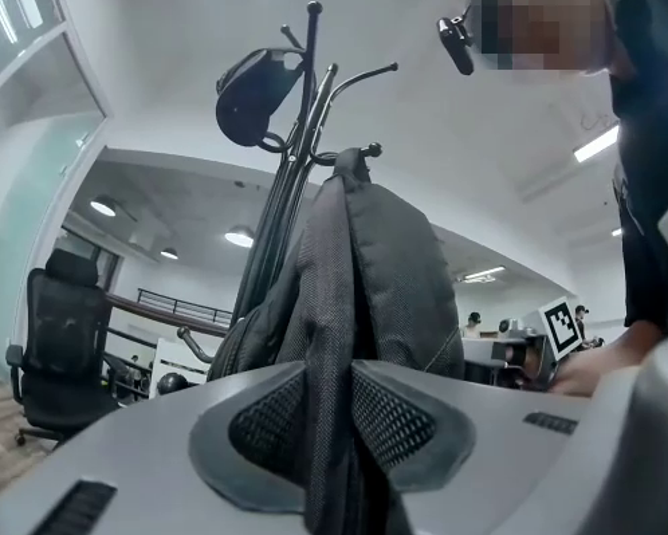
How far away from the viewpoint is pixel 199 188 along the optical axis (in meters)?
3.286

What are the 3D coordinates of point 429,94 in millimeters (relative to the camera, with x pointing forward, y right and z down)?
(1785, 1123, -2003)

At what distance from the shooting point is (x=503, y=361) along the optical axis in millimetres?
160

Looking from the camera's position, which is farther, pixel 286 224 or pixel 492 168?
pixel 492 168

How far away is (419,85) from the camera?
1.719 metres

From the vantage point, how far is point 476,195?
2188mm

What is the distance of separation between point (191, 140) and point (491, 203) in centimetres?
346.7

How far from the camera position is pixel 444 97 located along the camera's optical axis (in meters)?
1.775

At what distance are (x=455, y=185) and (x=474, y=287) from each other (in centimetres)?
486.1

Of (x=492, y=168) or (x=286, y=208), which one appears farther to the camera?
(x=492, y=168)

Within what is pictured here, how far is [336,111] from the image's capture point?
175.4cm

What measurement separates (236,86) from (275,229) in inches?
8.56

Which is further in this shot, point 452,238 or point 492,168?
point 492,168

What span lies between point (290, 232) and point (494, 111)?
124.00 inches

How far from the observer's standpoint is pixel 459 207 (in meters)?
2.027

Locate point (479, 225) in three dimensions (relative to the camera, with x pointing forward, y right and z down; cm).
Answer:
(208.2, 172.5, -48.5)

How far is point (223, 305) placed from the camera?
18.597 feet

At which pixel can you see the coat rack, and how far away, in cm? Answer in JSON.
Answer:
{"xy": [289, 181], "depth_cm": 28.4}
